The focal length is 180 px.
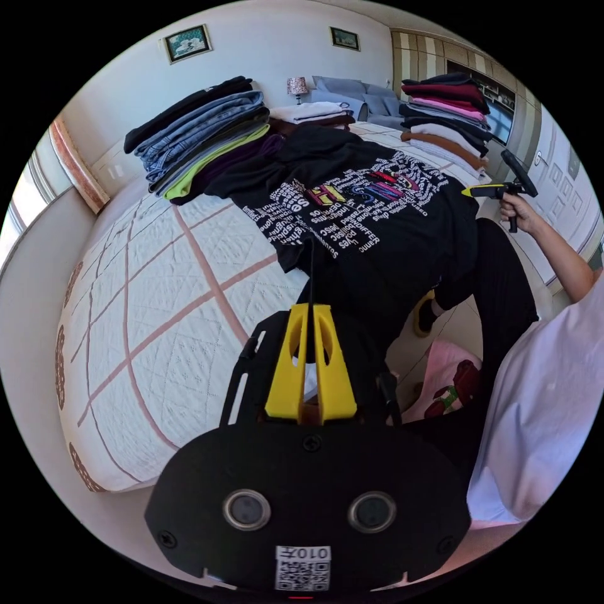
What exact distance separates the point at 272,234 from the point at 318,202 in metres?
0.13

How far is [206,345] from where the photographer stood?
0.23m

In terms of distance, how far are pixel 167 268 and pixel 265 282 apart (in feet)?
0.79

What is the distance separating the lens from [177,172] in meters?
0.35

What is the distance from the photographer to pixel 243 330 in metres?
0.24

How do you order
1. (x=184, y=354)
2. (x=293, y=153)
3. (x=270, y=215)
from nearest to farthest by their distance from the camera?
(x=184, y=354) < (x=270, y=215) < (x=293, y=153)

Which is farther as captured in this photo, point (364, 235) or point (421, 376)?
point (421, 376)

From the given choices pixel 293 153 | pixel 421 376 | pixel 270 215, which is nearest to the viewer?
pixel 270 215

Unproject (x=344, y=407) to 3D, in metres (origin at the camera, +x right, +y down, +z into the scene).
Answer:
(0.016, 0.039, 0.062)

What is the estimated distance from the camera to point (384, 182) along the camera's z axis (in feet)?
1.15

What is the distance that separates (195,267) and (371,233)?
1.077 ft

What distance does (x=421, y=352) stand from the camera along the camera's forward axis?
84.2cm

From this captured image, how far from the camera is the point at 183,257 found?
0.31m

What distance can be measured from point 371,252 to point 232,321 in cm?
24.5

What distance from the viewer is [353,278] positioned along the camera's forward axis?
0.25 metres

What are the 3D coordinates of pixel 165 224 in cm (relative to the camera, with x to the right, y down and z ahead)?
(-41.8, -25.1, 39.8)

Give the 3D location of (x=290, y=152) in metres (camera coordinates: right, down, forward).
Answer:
(-0.043, -0.503, 0.437)

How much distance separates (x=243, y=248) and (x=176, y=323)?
0.17 metres

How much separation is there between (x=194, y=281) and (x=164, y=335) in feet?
0.35

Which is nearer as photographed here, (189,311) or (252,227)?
(189,311)

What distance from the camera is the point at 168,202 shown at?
1.483ft

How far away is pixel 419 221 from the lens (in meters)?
0.30

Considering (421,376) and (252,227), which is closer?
(252,227)
